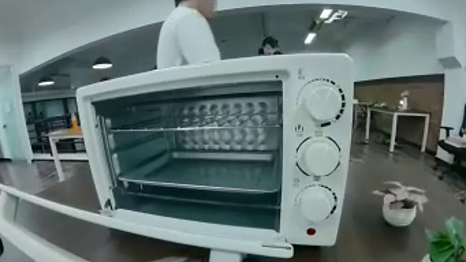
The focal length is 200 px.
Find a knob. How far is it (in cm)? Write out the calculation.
Position in the image: (319, 157)
Opposite edges: (297, 156), (339, 156)
Span in pixels = 339 − 297 = 42 px
Actual span ≈ 4.9 cm
Depth = focal length × actual span / span in pixels = 200 × 4.9 / 42 = 23.3 cm
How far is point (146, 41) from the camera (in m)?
4.039
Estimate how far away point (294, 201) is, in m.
0.256
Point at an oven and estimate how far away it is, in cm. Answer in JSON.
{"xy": [234, 150], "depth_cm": 52.8}
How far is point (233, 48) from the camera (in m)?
4.340
